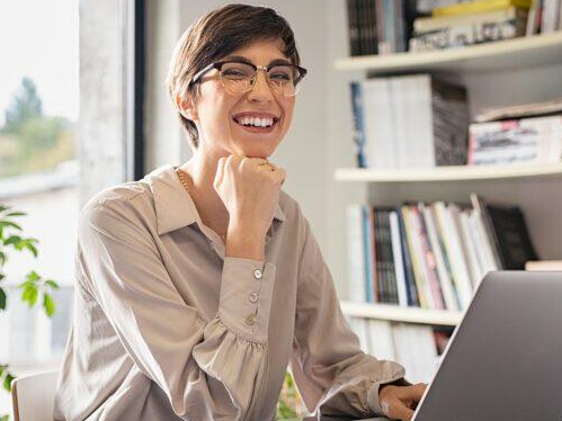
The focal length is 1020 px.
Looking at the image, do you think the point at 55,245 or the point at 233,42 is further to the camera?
the point at 55,245

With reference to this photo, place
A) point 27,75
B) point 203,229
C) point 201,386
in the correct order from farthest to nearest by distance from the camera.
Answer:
point 27,75
point 203,229
point 201,386

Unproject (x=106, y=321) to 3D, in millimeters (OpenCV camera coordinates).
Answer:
(-288, 183, 1679)

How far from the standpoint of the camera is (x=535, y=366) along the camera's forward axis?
1.27 meters

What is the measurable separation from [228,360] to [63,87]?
1.70 metres

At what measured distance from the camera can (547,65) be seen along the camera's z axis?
2.91 m

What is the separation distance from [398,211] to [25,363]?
1186mm

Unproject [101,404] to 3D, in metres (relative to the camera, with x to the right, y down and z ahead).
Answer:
(-0.29, 0.31, 1.65)

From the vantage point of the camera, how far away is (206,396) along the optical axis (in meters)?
1.43

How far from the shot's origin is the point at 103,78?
10.1ft

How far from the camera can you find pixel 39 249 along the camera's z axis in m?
2.94

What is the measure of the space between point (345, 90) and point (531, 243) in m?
0.76

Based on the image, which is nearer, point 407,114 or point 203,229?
point 203,229

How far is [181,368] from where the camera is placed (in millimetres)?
1463

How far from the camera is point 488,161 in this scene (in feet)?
9.20

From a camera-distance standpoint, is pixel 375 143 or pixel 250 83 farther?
pixel 375 143

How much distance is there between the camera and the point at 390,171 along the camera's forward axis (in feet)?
9.62

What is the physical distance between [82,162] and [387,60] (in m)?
0.96

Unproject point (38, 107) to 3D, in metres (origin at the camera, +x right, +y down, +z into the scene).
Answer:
(-0.69, -0.29, 2.90)

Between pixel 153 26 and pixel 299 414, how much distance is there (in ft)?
4.13

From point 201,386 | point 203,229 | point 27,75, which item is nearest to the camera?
point 201,386

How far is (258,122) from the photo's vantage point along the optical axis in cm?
177

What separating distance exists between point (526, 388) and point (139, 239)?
0.64 metres
